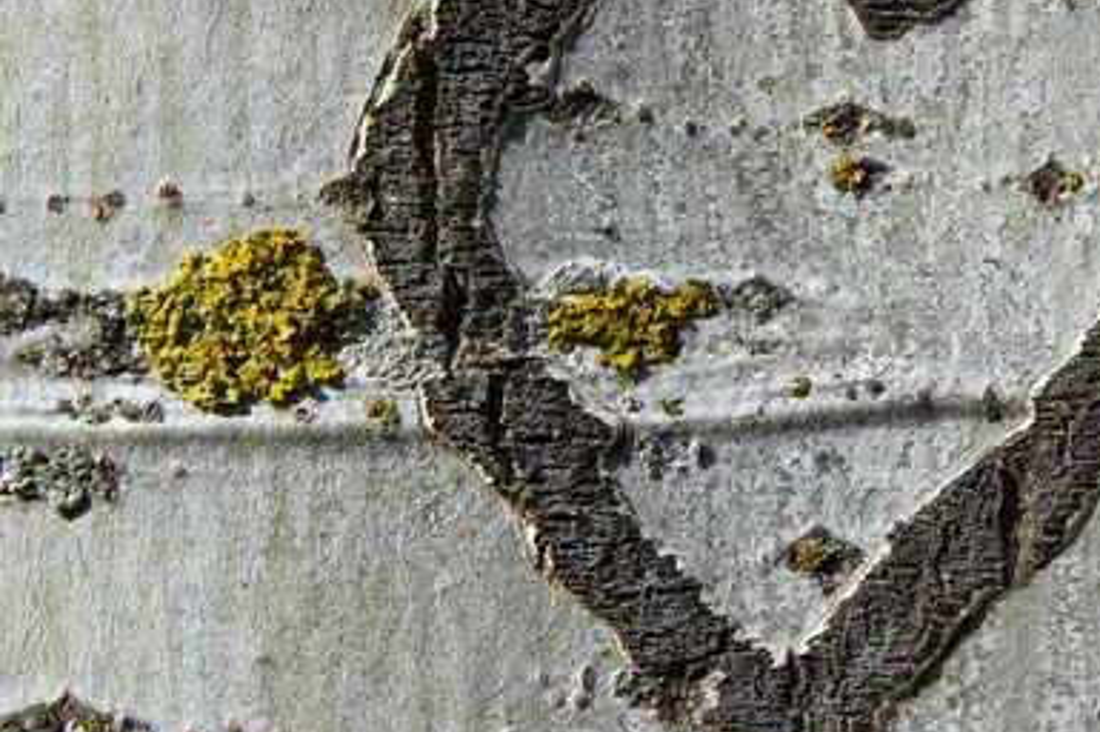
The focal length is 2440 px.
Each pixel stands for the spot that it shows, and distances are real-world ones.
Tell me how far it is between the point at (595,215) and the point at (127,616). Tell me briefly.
Roughly 9.5 cm in a straight line.

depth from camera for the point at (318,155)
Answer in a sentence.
Its depth is about 37.3 cm.

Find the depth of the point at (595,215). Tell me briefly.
Around 37.5 cm.

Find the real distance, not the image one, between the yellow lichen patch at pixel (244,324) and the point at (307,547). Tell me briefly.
Around 3.5 cm.

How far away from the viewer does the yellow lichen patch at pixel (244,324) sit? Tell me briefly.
Approximately 37.1 cm.

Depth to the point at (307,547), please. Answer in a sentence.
It's about 37.3 cm away.

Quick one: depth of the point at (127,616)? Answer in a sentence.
Its depth is about 37.5 cm.

